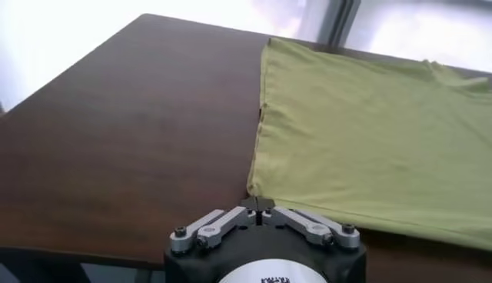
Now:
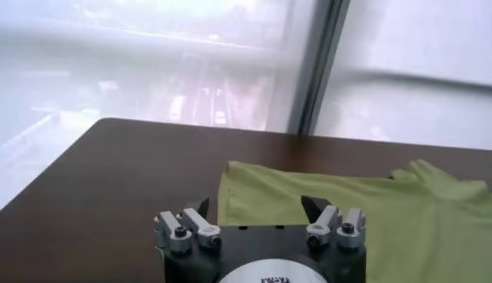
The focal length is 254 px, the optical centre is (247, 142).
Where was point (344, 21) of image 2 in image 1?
out of view
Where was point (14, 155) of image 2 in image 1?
[68, 52]
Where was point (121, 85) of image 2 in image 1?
out of view
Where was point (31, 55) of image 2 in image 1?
out of view
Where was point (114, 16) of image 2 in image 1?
out of view
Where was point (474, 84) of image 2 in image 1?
out of view
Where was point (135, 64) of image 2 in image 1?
out of view
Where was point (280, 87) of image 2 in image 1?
out of view
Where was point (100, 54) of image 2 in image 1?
out of view
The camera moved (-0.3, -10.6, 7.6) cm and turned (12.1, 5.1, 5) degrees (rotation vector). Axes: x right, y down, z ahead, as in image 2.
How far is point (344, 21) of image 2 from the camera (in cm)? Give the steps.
Match in image 1: out of view, so can't triangulate
Depth ≈ 69.9 cm
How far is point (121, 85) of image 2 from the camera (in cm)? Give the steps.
Match in image 1: out of view, so can't triangulate
Depth ≈ 68.4 cm
